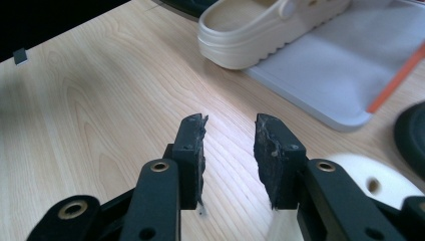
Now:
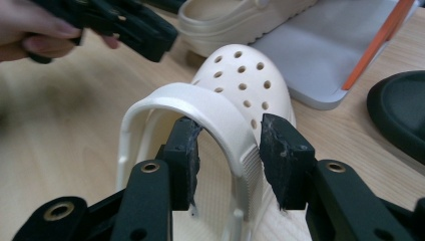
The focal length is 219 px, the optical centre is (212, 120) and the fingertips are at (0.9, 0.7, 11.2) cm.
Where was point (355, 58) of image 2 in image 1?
[385, 77]
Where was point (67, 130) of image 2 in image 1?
[85, 133]
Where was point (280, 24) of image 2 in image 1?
[304, 33]
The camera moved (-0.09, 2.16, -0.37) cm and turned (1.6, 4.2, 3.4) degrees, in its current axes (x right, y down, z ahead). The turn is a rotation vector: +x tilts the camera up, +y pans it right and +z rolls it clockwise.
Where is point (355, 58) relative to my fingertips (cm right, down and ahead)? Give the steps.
Same point in image 1: (385, 77)
Lens distortion: small
With the camera's turn undone = (385, 77) rotated by (-1.6, -4.2, -3.4) degrees = (357, 76)
Shift in y = 76 - 58 = 18 px
Pixels from centre = 76 - 120 = -44 px
Depth = (focal length * move down - pixels from centre * move ahead) / shift = (219 * 2.16 - (-44) * (-0.37)) / 18 = (473.04 - 16.28) / 18 = 456.76 / 18 = 25.4 cm
Right of the camera ~ 16.8 cm
Down from the camera ~ -7.2 cm
Offset = (right, down, depth) - fingertips = (16.8, -7.2, 25.4) - (0.9, 0.7, 11.2) = (15.9, -7.9, 14.2) cm
Between the fingers? no
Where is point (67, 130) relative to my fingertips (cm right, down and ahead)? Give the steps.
Same point in image 1: (85, 133)
Lens distortion: small
With the camera's turn undone = (85, 133) rotated by (-1.6, -4.2, -3.4) degrees = (63, 148)
Shift in y = 148 - 130 = 18 px
Pixels from centre = 148 - 120 = 28 px
Depth = (focal length * move down - pixels from centre * move ahead) / shift = (219 * 2.16 - 28 * (-0.37)) / 18 = (473.04 - (-10.36)) / 18 = 483.4 / 18 = 26.9 cm
Right of the camera ~ -18.0 cm
Down from the camera ~ 1.2 cm
Offset = (right, down, depth) - fingertips = (-18.0, 1.2, 26.9) - (0.9, 0.7, 11.2) = (-18.9, 0.5, 15.7) cm
Between the fingers? no
